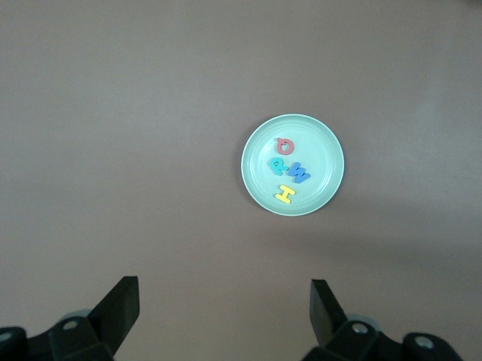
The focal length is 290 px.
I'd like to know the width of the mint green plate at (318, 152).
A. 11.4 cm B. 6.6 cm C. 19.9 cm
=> C.
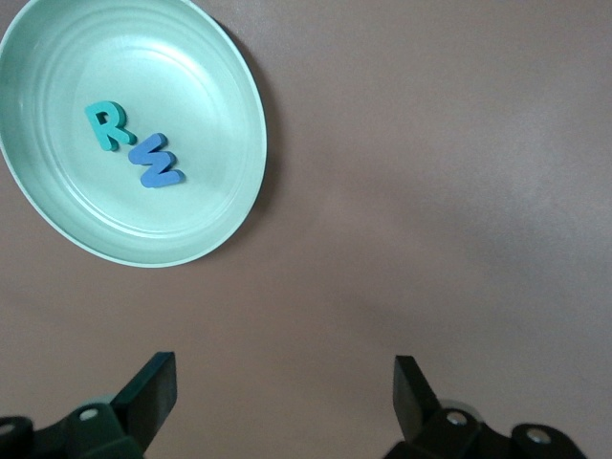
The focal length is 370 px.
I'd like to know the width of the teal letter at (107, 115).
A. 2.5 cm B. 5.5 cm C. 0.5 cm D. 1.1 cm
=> A.
